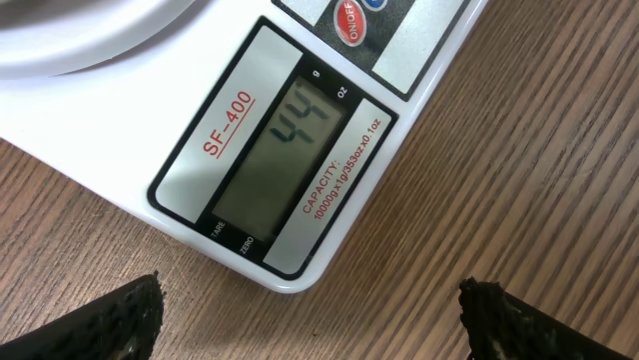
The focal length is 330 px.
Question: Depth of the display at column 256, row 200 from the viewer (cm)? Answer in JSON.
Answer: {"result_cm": 10.5}

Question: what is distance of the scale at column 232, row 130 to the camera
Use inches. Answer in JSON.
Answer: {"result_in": 4.0}

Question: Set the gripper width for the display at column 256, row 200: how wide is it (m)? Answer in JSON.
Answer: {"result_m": 0.020}

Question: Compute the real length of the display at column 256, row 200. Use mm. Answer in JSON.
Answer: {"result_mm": 51}

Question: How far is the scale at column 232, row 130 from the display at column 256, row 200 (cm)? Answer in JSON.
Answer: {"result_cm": 2.3}

